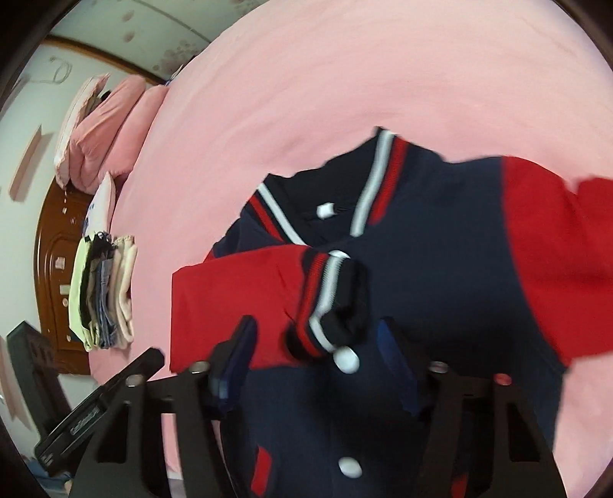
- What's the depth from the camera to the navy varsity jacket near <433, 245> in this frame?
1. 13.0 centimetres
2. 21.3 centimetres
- 1
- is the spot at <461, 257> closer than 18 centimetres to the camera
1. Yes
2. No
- 1
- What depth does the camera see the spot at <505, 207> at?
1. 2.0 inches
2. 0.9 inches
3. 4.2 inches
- 3
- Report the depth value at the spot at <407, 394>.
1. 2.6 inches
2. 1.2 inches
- 1
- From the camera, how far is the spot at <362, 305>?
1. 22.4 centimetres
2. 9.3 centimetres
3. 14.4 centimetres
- 3
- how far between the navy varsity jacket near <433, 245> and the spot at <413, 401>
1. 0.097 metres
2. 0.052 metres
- 1
